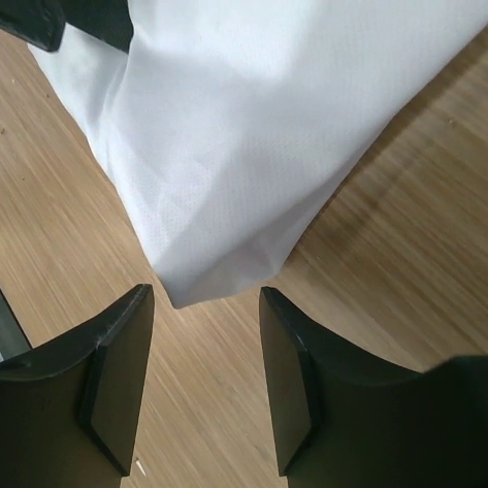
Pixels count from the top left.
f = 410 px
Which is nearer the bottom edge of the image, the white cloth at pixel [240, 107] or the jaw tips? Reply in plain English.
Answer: The jaw tips are closer to the bottom edge than the white cloth at pixel [240, 107].
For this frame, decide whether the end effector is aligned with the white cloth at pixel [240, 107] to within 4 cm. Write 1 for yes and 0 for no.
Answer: 0
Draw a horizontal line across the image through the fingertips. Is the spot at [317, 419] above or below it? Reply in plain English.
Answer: In the image, the spot at [317, 419] is below the fingertips.
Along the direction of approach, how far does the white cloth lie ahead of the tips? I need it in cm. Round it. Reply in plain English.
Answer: The fingertips would draw level with the white cloth after a forward move of 3 cm.
